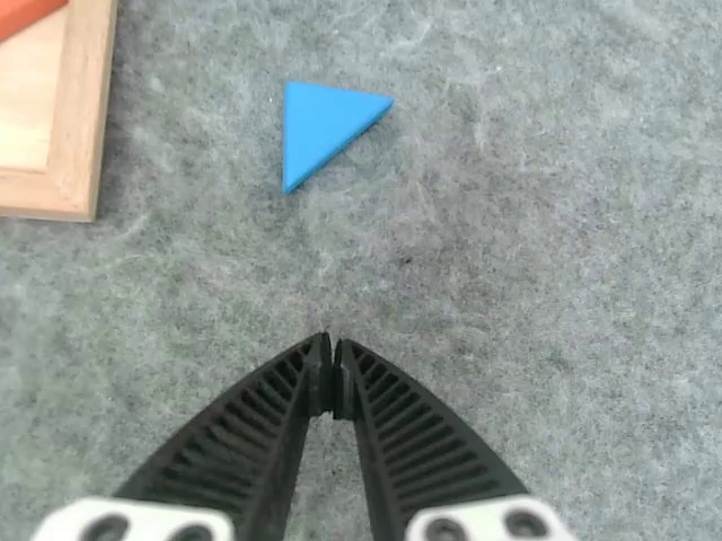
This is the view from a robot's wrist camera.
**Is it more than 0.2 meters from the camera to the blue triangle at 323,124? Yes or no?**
No

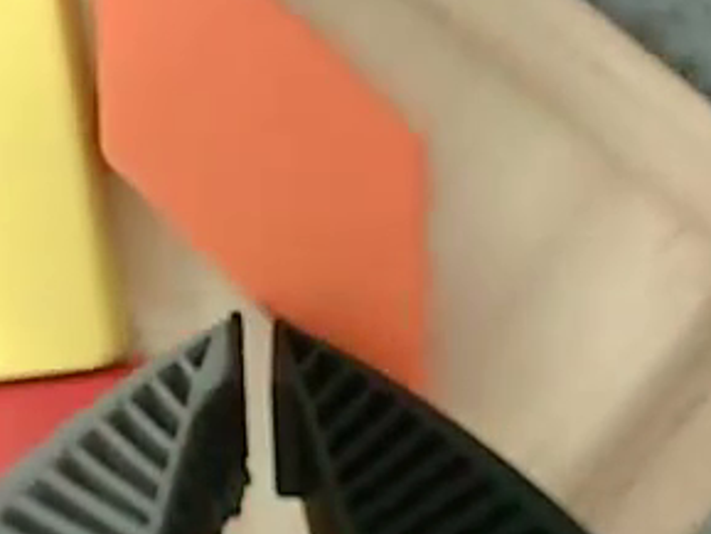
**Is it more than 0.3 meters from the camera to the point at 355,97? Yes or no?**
No

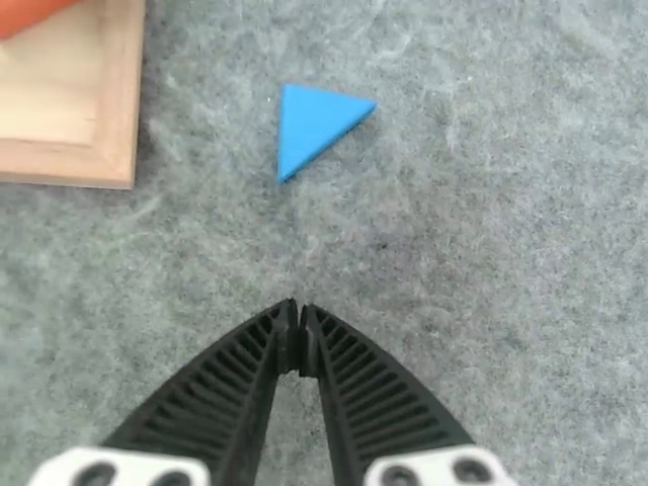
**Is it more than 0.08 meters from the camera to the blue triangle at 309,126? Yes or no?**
Yes

